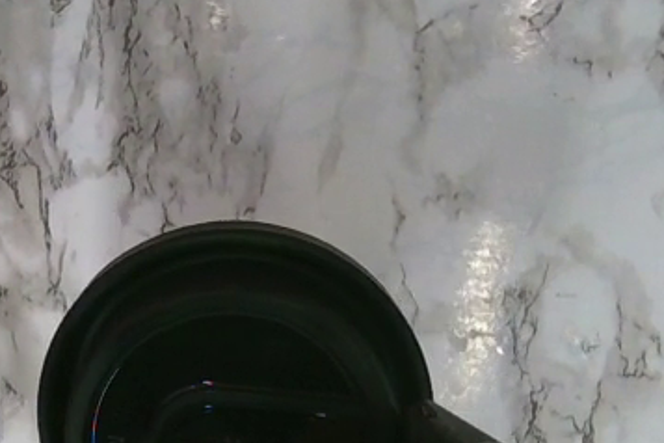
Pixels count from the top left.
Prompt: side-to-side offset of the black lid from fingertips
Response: Right by 0.3 inches.

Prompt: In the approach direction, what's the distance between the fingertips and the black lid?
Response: ~0.3 inches.

